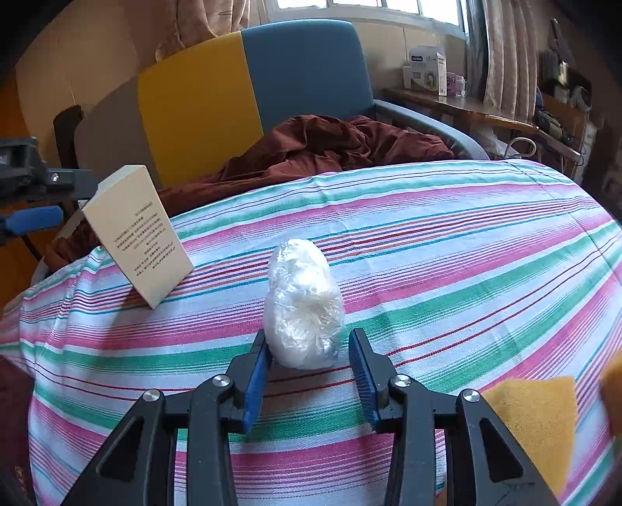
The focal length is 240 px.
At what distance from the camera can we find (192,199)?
261 millimetres

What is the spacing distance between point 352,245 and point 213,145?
0.663 metres

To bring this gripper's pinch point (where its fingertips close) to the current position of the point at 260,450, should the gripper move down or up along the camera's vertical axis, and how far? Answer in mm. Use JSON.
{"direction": "down", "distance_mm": 48}

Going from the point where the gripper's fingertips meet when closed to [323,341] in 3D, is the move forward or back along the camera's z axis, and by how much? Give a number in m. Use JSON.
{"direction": "back", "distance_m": 0.023}

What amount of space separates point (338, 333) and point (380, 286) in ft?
0.164

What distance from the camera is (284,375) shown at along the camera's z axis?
0.378 feet

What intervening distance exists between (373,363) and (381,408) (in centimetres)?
2.2

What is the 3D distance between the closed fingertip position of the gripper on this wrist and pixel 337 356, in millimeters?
22

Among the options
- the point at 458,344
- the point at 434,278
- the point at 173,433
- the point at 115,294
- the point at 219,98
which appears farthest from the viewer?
the point at 219,98

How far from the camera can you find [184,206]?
0.849ft

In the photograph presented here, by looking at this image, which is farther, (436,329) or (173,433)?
(436,329)

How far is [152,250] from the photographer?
139 mm

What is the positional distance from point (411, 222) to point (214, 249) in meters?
0.166

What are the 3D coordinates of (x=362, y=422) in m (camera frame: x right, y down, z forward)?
(0.024, 0.070, 0.094)

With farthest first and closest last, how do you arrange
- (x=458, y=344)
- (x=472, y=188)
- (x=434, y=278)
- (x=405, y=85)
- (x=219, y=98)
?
(x=405, y=85), (x=219, y=98), (x=472, y=188), (x=434, y=278), (x=458, y=344)

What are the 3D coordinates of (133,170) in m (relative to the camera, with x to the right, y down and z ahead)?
(-0.107, -0.062, 0.107)

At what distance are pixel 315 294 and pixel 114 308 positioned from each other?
0.187 m

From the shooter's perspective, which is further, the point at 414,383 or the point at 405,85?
the point at 405,85

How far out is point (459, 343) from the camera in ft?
0.364

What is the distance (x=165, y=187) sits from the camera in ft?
2.166

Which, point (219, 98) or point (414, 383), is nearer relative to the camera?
point (414, 383)

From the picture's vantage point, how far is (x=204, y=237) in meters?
0.206

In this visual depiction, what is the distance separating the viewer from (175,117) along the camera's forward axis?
536 millimetres

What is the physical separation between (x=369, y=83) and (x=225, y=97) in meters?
0.451

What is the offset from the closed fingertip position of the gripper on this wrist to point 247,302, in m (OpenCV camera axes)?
(-0.042, -0.017, 0.021)

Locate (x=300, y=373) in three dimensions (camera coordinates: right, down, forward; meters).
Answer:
(-0.005, 0.052, 0.115)

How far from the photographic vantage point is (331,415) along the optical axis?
9.9 cm
